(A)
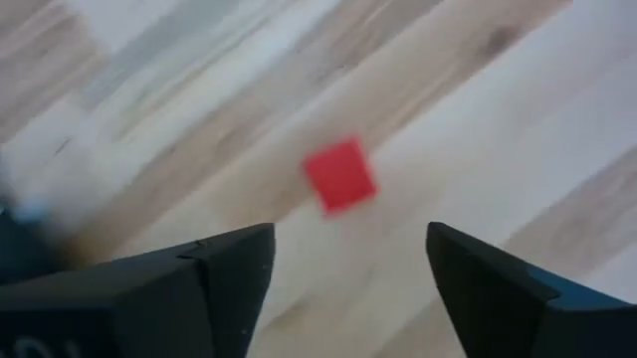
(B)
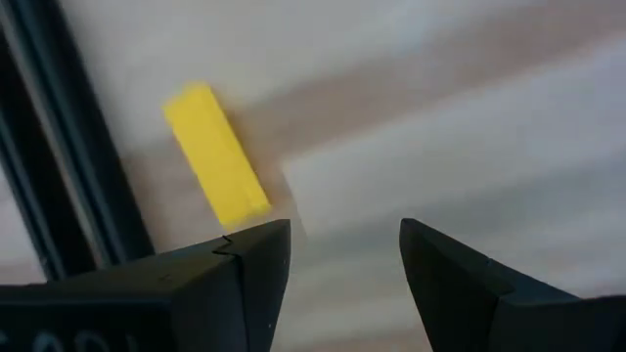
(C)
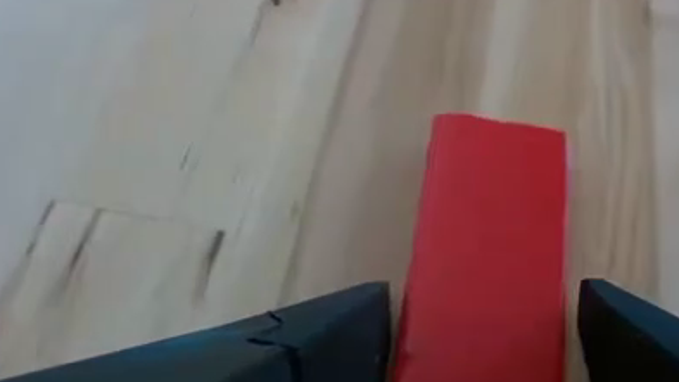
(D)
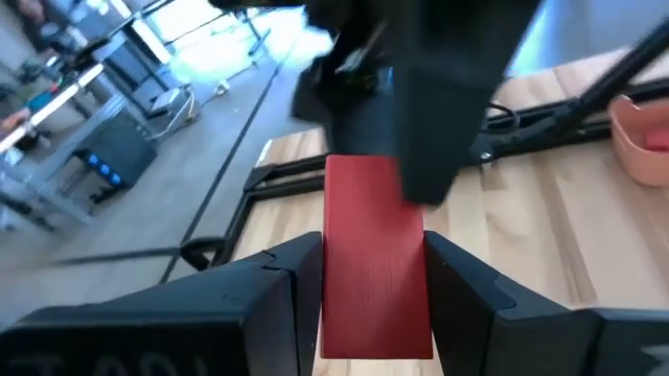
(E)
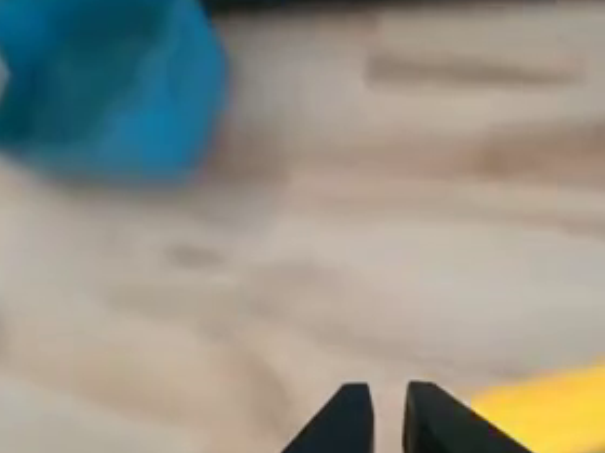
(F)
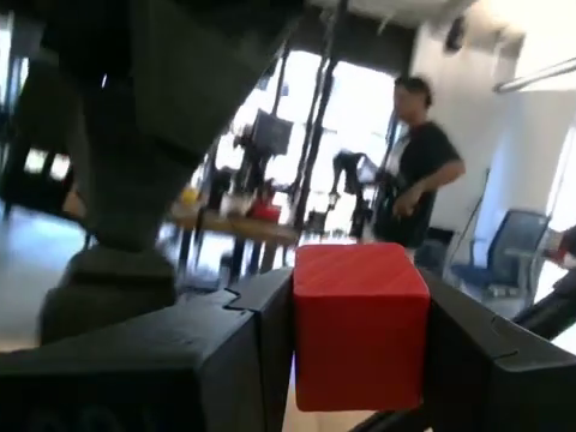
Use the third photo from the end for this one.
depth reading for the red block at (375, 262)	0.100 meters.
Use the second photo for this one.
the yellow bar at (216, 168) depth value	0.174 meters.
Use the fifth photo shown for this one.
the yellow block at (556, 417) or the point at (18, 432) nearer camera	The yellow block at (556, 417).
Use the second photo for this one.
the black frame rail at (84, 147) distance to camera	0.191 meters.
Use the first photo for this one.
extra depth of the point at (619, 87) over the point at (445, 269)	0.092 meters.
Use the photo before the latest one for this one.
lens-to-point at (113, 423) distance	0.325 meters.
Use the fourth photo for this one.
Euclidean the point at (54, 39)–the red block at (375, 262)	4.358 meters.
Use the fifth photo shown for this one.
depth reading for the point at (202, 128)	0.371 meters.
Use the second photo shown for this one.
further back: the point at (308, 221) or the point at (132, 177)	The point at (132, 177).
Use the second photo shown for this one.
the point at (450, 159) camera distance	0.147 meters.
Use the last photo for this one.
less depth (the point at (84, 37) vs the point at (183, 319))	The point at (183, 319).
